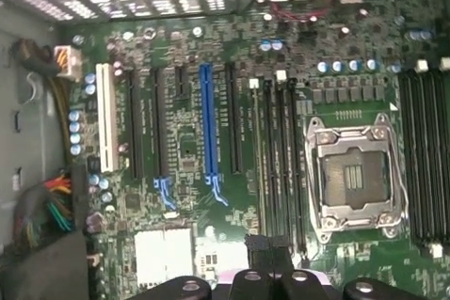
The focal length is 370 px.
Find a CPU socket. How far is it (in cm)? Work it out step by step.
Pixel: (356, 188)
Opposite edges: (352, 127), (360, 229)
Span in pixels = √((360 - 352)² + (229 - 127)²) = 102 px
Actual span ≈ 8.3 cm
Distance from the camera = focal length · actual span / span in pixels = 370 · 8.3 / 102 = 30.1 cm
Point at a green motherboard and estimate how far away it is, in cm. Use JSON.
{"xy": [219, 96], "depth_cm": 30.8}
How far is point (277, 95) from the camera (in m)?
0.31
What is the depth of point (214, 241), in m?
0.30
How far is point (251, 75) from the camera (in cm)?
30.9
